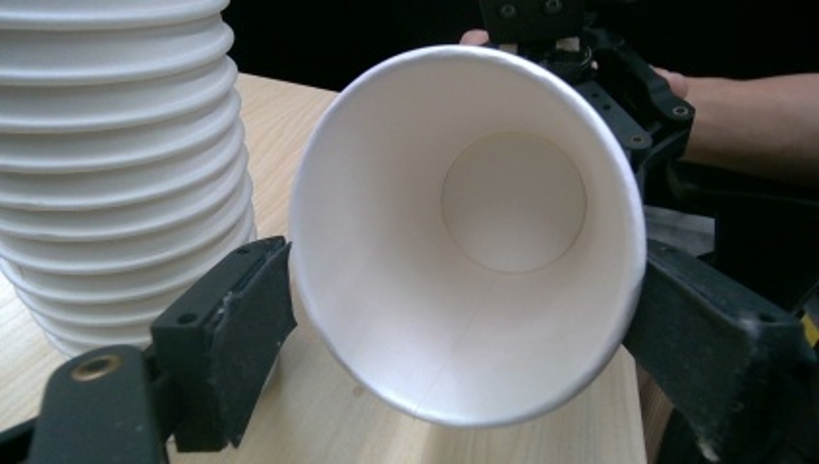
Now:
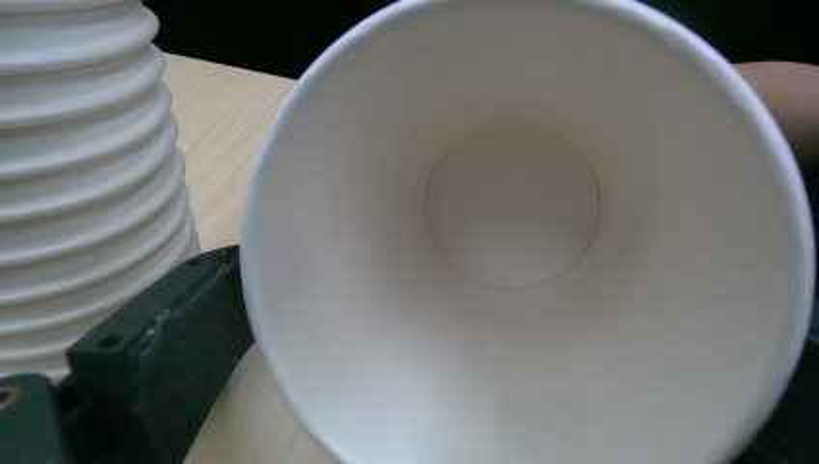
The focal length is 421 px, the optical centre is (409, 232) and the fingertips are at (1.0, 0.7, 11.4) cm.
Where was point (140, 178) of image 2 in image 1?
[213, 173]
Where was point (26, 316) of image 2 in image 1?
[109, 287]
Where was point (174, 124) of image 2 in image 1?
[242, 127]
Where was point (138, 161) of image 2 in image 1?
[212, 158]
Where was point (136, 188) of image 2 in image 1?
[208, 181]
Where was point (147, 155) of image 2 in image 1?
[220, 153]
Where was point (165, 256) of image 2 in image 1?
[229, 242]
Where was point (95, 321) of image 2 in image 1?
[169, 299]
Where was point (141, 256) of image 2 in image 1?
[208, 240]
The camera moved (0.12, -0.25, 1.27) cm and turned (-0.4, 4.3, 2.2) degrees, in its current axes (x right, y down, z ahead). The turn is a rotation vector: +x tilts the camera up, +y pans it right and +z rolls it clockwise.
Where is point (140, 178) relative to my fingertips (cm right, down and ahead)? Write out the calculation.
In image 1: (213, 173)
Lens distortion: small
With the camera's turn undone = (213, 173) rotated by (0.4, -4.3, -2.2) degrees = (171, 176)
Shift in x = 171 - 140 = 31 px
Pixels from centre = 171 - 409 = -238 px
Depth = (focal length * move right - pixels from centre * move ahead) / shift = (421 * 0.12 - (-238) * 1.27) / 31 = (50.52 - (-302.26)) / 31 = 352.78 / 31 = 11.4 cm
Right of the camera = (x - centre x) * depth / focal length = (140 - 409) * 11.4 / 421 = -7.3 cm
Down from the camera = (y - centre y) * depth / focal length = (178 - 232) * 11.4 / 421 = -1.5 cm
Offset = (right, down, depth) - fingertips = (-7.3, -1.5, 11.4) - (1.0, 0.7, 11.4) = (-8.3, -2.2, 0.0) cm
Between the fingers? no
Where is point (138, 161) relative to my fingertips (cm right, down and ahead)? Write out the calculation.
In image 1: (212, 158)
Lens distortion: small
With the camera's turn undone = (212, 158) rotated by (0.4, -4.3, -2.2) degrees = (169, 161)
Shift in x = 169 - 138 = 31 px
Pixels from centre = 169 - 409 = -240 px
Depth = (focal length * move right - pixels from centre * move ahead) / shift = (421 * 0.12 - (-240) * 1.27) / 31 = (50.52 - (-304.8)) / 31 = 355.32 / 31 = 11.5 cm
Right of the camera = (x - centre x) * depth / focal length = (138 - 409) * 11.5 / 421 = -7.4 cm
Down from the camera = (y - centre y) * depth / focal length = (161 - 232) * 11.5 / 421 = -1.9 cm
Offset = (right, down, depth) - fingertips = (-7.4, -1.9, 11.5) - (1.0, 0.7, 11.4) = (-8.4, -2.6, 0.1) cm
Between the fingers? no
